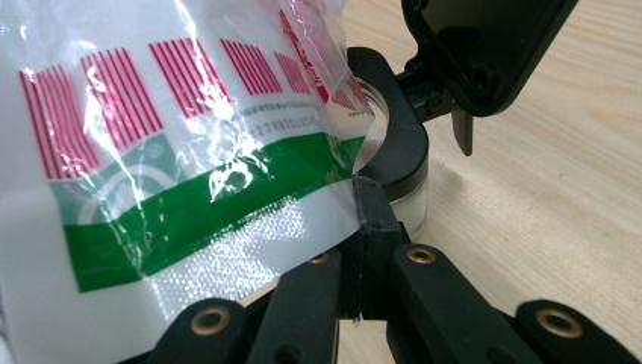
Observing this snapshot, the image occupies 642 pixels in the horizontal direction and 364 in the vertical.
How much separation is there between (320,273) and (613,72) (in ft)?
0.780

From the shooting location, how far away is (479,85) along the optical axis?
102mm

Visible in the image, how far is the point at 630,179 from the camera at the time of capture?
0.169 m

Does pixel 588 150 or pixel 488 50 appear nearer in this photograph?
pixel 488 50

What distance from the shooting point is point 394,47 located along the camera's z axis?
0.844 ft

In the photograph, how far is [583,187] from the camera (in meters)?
0.173

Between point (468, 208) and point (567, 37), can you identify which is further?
point (567, 37)

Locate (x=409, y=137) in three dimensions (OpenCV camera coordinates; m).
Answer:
(0.032, -0.016, 0.120)

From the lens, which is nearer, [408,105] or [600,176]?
[408,105]

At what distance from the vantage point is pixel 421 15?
0.416 feet

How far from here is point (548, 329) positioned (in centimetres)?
5.3

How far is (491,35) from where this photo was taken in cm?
9.2

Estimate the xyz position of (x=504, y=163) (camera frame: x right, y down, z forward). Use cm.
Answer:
(10.8, -1.1, 19.1)

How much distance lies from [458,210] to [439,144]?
0.148ft

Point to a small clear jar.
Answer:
[402,175]

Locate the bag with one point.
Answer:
(190, 197)

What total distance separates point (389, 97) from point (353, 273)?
79 millimetres

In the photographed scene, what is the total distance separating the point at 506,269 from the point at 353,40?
8.14 inches

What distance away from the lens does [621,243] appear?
0.157 m
